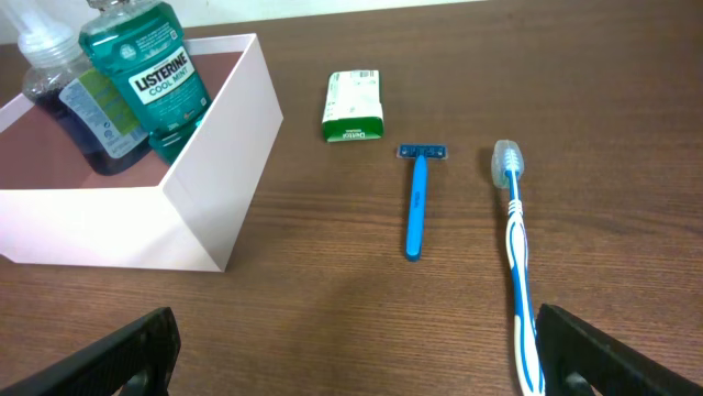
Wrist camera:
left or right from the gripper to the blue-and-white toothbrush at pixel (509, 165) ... Right
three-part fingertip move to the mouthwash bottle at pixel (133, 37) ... 16.5 cm left, 6.9 cm up, 22.1 cm forward
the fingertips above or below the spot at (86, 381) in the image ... Above
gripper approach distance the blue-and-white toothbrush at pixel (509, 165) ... 18.3 cm
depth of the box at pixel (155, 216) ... 21.4 cm
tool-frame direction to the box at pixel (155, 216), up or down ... Down
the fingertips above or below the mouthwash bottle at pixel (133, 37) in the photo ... Below
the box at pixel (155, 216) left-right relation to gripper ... Left
